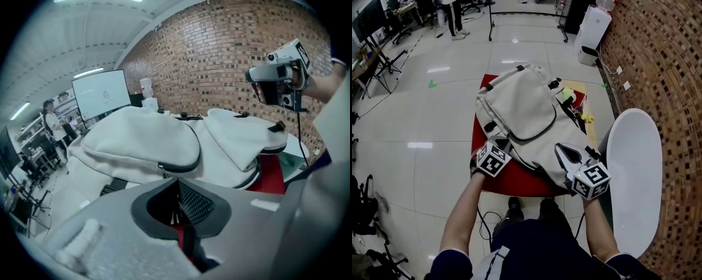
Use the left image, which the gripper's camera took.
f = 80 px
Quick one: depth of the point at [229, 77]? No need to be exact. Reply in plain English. The depth is 819 millimetres.
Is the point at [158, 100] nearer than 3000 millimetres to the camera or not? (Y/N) Y
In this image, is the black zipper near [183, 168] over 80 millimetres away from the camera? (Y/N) Y
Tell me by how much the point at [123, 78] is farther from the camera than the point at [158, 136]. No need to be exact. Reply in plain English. by 1324 millimetres
